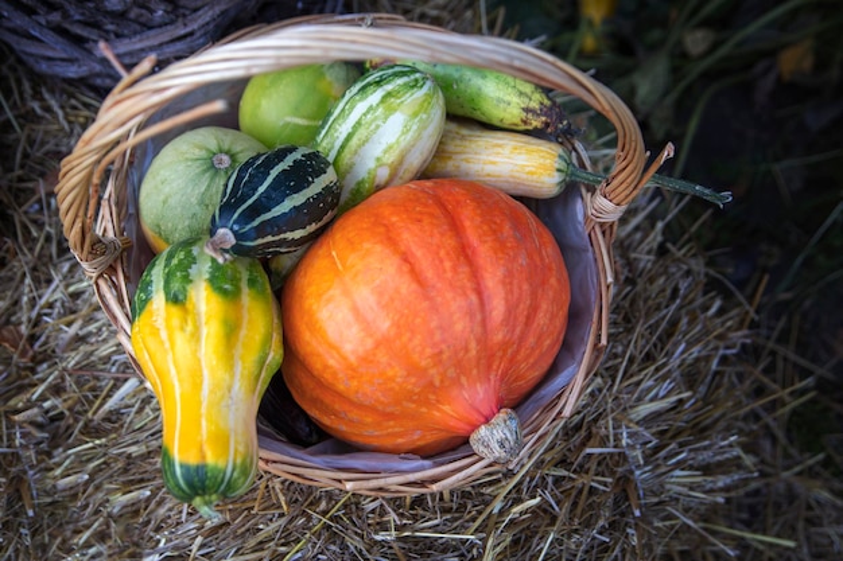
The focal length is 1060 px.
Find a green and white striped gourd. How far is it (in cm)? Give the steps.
Position in the image: (381, 131)
Edge pixels: (340, 211), (427, 74)
Apparent size = √((427 − 340)² + (211 − 74)²) = 162 px
Real size ≈ 11.5 cm
Depth = focal length × real size ÷ apparent size = 1060 × 11.5 ÷ 162 = 75.2 cm
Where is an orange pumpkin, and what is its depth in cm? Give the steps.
Position in the image: (424, 319)
Edge pixels: (306, 410), (546, 228)
Apparent size = √((546 − 306)² + (410 − 228)²) = 301 px
Real size ≈ 20.0 cm
Depth = focal length × real size ÷ apparent size = 1060 × 20.0 ÷ 301 = 70.4 cm
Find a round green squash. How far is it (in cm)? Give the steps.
Position in the image: (189, 182)
Edge pixels: (144, 237), (233, 129)
Apparent size = √((233 − 144)² + (237 − 129)²) = 140 px
Real size ≈ 10.0 cm
Depth = focal length × real size ÷ apparent size = 1060 × 10.0 ÷ 140 = 75.7 cm
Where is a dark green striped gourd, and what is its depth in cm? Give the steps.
Position in the image: (275, 203)
Edge pixels: (208, 248), (331, 166)
Apparent size = √((331 − 208)² + (248 − 166)²) = 148 px
Real size ≈ 9.8 cm
Depth = focal length × real size ÷ apparent size = 1060 × 9.8 ÷ 148 = 70.2 cm
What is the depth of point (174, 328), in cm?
65.8
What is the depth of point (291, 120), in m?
0.804
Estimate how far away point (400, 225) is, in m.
0.705
